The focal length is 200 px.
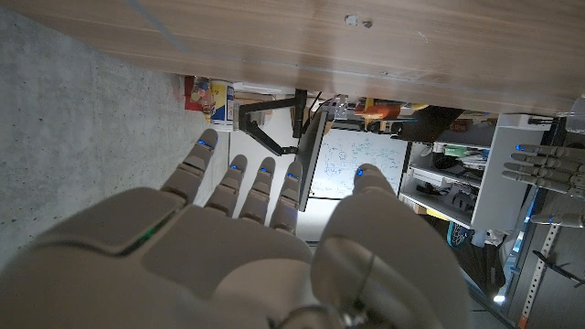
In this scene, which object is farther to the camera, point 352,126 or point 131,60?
point 352,126

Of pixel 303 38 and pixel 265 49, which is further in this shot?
pixel 265 49

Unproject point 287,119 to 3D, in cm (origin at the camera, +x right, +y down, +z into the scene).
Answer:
(-1.3, -56.4, 246.1)

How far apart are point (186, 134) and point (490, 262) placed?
270.8cm

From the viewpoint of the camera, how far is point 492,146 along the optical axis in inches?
61.41

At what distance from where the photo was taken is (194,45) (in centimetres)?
37.6

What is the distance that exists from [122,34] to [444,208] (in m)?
2.608

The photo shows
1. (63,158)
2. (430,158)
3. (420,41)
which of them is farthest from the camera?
(430,158)

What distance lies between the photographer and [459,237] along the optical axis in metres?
2.065

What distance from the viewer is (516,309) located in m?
1.768

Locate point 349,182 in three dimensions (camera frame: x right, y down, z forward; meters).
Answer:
(0.714, 0.139, 2.363)

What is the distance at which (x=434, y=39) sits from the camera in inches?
10.57

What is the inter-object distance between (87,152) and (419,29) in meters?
0.671

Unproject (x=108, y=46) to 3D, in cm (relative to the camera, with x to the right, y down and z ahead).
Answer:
(-38.2, -24.2, 43.0)

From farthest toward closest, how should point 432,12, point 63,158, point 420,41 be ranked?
point 63,158
point 420,41
point 432,12

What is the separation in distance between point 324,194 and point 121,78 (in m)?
2.072

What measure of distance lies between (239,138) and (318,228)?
1.470 metres

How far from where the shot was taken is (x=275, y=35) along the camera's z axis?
0.304 m

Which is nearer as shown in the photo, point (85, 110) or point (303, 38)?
point (303, 38)

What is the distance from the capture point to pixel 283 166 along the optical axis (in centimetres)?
252.3

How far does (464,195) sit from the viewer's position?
1955mm

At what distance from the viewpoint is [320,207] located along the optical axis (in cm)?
261.2

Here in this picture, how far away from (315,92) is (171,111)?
2.110 feet
